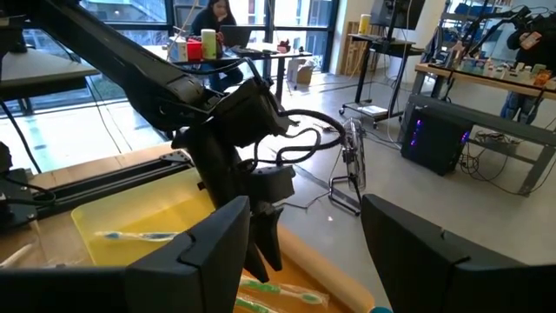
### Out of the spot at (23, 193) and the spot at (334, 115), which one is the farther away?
spot at (334, 115)

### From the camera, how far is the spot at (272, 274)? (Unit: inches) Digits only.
18.3

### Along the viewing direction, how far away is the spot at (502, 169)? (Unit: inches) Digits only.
108.4

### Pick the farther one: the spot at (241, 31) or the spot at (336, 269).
spot at (241, 31)

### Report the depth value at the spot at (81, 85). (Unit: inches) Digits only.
37.3

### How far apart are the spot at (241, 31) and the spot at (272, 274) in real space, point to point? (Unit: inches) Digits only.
107.4

